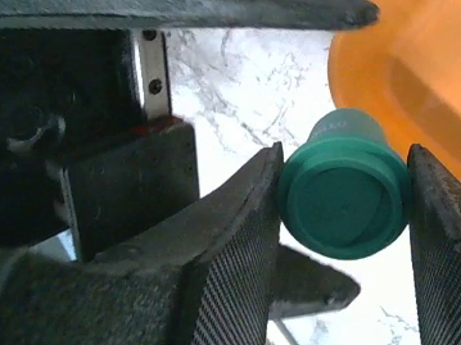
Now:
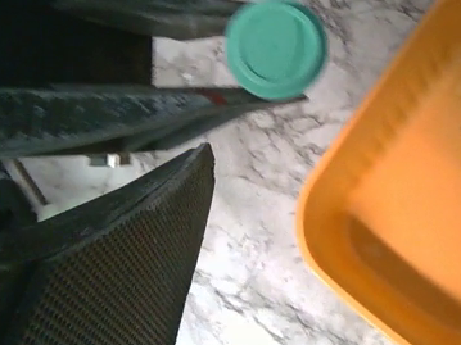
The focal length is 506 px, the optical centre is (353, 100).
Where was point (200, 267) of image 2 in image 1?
[227, 99]
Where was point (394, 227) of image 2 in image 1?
[444, 75]
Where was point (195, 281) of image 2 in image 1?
[222, 113]
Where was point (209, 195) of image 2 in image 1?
moved
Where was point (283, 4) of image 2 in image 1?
moved
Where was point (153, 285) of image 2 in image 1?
on the gripper
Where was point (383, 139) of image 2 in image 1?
out of view
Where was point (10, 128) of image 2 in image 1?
moved
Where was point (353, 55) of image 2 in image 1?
out of view
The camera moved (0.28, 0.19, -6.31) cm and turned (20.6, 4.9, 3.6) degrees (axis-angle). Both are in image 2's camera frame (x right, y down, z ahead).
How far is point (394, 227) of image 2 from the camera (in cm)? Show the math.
Same point in image 1: (444, 75)
Lens distortion: small
Without the rotation = (444, 75) rotated by (-20.6, -4.9, -3.6) degrees = (407, 257)
Shift in y = 257 - 227 = 30 px
Pixels from centre = 257 - 100 = 157 px
Depth = (focal length * move down - pixels from centre * move ahead) / shift = (506 * 0.19 - 157 * (-6.31)) / 30 = (96.14 - (-990.67)) / 30 = 1086.81 / 30 = 36.2 cm
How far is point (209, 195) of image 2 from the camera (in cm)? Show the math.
Same point in image 1: it moved, so can't triangulate
Estimated depth ≈ 14.6 cm
